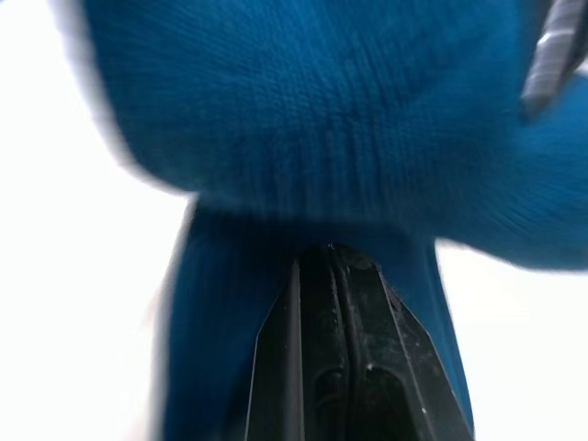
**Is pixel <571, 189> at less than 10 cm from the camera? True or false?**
True

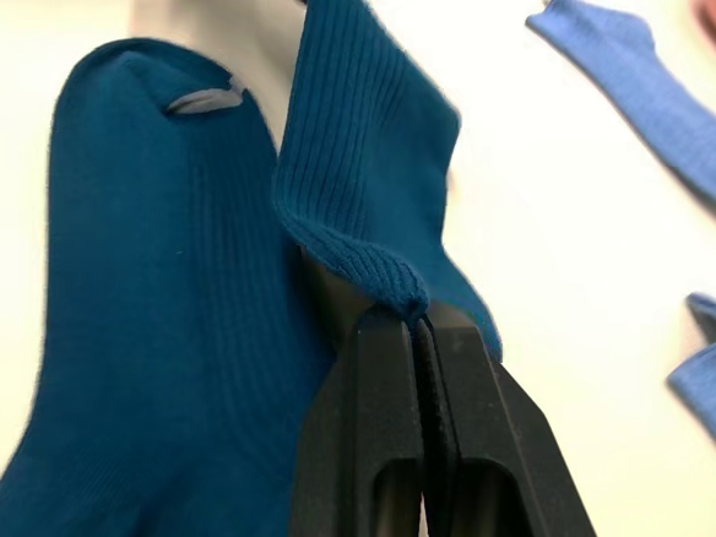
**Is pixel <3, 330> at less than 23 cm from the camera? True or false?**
True

